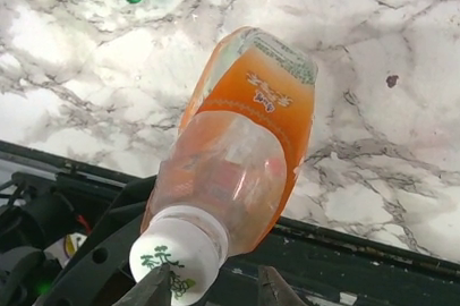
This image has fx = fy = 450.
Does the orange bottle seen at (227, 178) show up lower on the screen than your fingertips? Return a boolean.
false
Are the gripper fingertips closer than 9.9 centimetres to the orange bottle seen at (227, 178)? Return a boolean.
true
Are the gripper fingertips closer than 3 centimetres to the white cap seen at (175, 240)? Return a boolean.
true
